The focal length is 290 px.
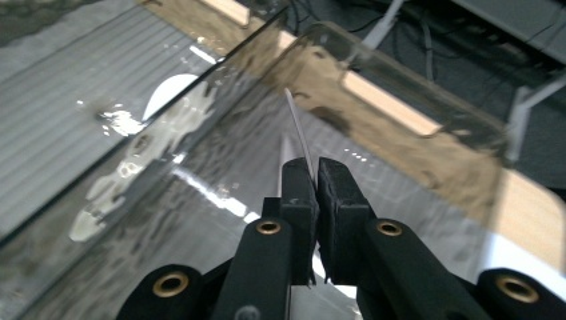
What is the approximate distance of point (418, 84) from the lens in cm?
19.7

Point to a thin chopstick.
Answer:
(299,128)

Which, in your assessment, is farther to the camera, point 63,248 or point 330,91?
point 330,91

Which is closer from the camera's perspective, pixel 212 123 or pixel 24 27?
pixel 212 123

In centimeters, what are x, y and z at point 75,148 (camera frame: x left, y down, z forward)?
(14.6, -0.8, 20.4)

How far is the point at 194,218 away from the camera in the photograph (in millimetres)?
198

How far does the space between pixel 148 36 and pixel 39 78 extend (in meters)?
0.092

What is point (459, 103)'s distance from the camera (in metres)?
0.194

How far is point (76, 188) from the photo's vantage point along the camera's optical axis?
0.402ft

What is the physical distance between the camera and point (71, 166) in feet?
0.647

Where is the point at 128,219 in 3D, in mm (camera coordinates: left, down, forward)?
(95, 37, 179)

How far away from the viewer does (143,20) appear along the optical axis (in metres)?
0.272

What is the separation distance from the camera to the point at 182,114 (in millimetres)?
162

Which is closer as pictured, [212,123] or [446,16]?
[212,123]

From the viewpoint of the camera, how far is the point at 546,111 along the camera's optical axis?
53.40 inches

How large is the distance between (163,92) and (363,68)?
0.150m

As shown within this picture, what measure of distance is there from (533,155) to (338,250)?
1554mm

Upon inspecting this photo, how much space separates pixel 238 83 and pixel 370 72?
97 mm
